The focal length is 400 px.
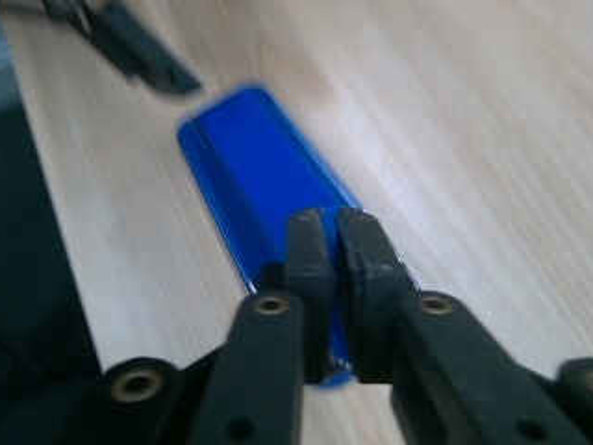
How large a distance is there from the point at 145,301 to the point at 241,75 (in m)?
0.12

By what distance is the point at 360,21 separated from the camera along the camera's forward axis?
207 millimetres

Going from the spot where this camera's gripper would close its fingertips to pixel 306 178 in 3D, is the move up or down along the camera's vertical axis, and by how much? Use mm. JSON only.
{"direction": "up", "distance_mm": 24}

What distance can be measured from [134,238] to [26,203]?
0.12m

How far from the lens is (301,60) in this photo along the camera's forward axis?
20.2 centimetres

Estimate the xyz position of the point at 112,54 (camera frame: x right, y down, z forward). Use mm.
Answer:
(-63, -58, 137)

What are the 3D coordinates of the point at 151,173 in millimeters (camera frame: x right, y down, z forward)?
(-69, -23, 189)

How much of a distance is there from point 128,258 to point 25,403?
0.13 m

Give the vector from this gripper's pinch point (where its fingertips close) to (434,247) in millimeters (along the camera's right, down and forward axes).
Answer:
(48, 4, 53)

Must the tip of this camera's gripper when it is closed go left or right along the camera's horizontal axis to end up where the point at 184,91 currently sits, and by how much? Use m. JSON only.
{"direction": "left", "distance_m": 0.050}

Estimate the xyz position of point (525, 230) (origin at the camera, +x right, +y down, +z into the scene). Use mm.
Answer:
(94, 3, 164)

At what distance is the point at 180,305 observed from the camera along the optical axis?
168 millimetres

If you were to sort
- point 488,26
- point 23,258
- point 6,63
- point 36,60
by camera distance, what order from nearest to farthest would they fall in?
point 488,26 < point 36,60 < point 23,258 < point 6,63

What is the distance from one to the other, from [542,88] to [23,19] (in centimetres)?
28.1

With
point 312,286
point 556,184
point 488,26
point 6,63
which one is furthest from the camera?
point 6,63

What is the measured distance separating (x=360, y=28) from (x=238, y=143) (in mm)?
92

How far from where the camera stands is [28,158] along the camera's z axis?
0.25m

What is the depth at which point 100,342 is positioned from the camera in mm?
166

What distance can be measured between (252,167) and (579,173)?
138 mm

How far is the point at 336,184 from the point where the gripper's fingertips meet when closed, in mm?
59

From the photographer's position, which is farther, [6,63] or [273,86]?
[6,63]

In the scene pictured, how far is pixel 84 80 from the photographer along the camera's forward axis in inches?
8.33

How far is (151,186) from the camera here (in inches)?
7.37

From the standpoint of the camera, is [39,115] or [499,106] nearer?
[499,106]

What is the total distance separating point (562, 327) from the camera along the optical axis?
0.496 feet

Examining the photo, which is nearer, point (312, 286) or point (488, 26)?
point (312, 286)

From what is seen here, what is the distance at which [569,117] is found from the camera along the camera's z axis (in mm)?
179
